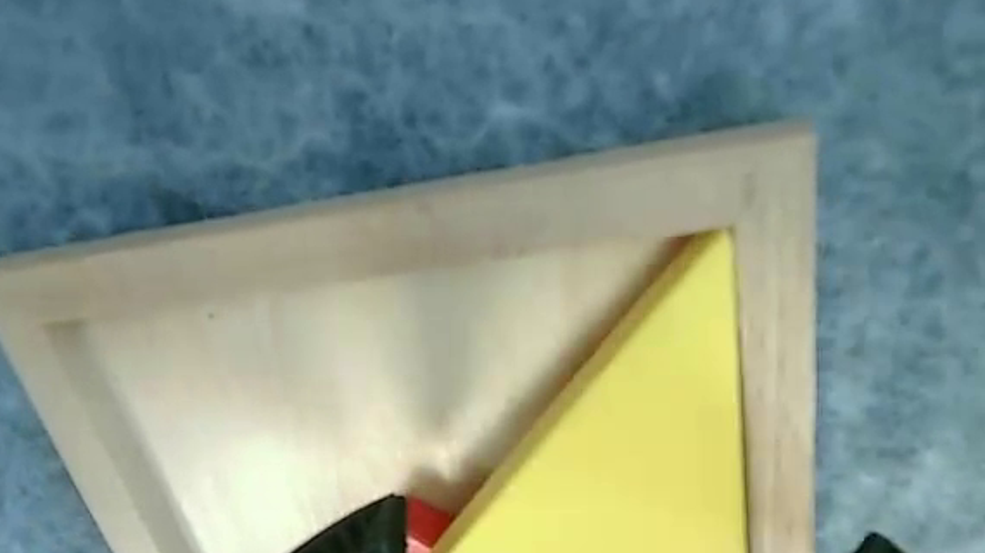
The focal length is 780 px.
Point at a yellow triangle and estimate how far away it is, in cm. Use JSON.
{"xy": [640, 481], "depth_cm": 11.7}
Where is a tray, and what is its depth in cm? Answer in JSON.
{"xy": [382, 220], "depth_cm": 10.6}
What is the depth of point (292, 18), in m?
0.10
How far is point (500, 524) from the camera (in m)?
0.12
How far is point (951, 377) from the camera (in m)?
0.11
